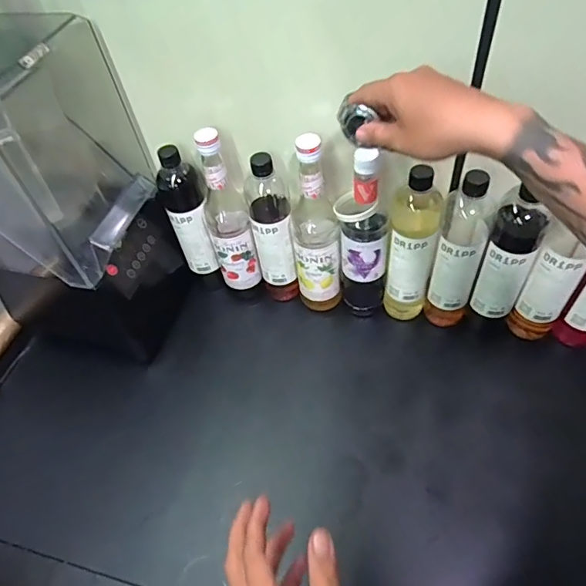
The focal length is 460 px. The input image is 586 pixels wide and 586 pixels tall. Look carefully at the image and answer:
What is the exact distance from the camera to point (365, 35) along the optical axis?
0.515m

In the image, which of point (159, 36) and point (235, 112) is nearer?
point (159, 36)

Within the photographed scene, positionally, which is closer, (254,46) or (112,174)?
(254,46)

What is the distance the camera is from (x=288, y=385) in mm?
769

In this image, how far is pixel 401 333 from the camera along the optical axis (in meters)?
0.789

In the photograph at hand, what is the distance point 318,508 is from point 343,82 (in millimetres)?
547

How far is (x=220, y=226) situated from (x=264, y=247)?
76 mm

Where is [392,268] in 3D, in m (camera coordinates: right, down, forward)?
(0.149, -0.036, 0.694)

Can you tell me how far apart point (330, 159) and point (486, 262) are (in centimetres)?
25.8

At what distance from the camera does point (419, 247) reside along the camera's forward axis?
64.1 centimetres

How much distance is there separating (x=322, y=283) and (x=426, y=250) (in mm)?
171

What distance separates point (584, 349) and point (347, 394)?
37.6 centimetres

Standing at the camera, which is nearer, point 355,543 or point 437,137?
point 437,137

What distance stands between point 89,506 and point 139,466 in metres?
0.082

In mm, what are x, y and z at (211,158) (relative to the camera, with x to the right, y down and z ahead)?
(-113, -186, 644)

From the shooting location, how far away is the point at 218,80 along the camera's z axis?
0.602 meters

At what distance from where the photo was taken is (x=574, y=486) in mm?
624

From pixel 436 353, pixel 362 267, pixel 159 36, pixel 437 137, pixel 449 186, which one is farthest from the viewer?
pixel 436 353

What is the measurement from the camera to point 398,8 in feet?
1.579

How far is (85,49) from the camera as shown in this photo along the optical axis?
1.949 feet

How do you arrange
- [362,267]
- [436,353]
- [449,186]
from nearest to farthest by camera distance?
[449,186] → [362,267] → [436,353]

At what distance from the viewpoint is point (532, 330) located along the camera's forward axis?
73.4cm

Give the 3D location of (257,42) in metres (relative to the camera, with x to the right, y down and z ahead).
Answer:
(-0.042, -0.303, 0.563)
